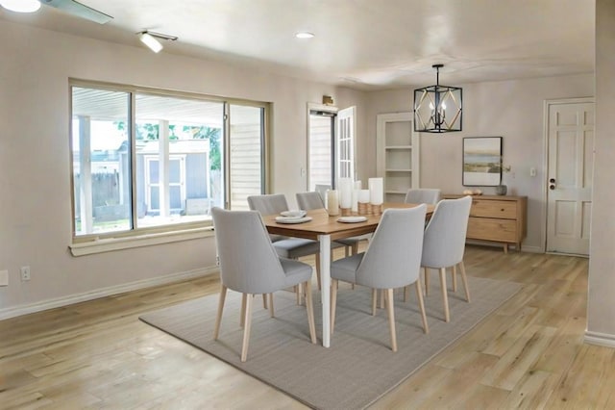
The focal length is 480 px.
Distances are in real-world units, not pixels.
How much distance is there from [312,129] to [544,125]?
3114mm

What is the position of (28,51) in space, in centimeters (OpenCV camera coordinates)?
(-223, -122, 379)

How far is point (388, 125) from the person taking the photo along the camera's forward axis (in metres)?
7.58

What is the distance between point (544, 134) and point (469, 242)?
5.80 ft

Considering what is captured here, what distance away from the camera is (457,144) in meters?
6.98

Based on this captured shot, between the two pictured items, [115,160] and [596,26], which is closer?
[596,26]

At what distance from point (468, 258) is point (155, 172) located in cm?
390

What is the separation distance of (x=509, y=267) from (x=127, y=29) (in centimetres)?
466

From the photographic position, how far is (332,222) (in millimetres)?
3391

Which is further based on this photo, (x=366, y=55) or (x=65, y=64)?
(x=366, y=55)

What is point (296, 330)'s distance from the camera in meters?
3.39

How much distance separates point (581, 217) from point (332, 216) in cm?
399

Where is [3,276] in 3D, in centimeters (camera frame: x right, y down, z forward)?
(-238, 56, 372)

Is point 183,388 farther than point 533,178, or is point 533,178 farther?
point 533,178

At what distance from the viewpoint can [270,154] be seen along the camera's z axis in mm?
5918

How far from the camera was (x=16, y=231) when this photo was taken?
150 inches

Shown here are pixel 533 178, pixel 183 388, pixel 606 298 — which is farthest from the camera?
pixel 533 178

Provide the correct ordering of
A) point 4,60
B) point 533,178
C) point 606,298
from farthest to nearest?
point 533,178 → point 4,60 → point 606,298

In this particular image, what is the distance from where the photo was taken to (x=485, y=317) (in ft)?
12.1

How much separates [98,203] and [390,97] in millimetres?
4721

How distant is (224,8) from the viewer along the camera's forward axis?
3311mm

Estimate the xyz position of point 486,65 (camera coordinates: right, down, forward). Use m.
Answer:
(2.05, -1.58, 5.43)

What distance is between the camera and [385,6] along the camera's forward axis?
3289 millimetres
